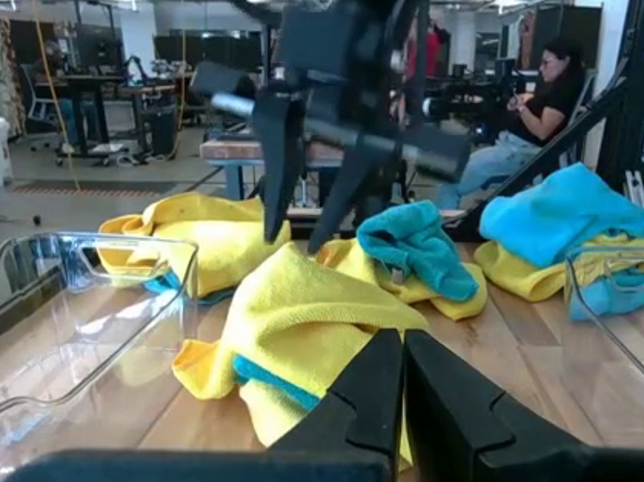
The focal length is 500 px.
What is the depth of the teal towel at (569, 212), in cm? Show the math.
Actual span ≈ 15.8 cm
Edges: (486, 237), (623, 197)
Span in pixels = √((623 − 486)² + (237 − 197)²) = 143 px
Depth = focal length × actual span / span in pixels = 500 × 15.8 / 143 = 55.2 cm
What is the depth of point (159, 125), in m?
4.522
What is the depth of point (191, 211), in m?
0.628
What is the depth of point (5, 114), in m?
4.082
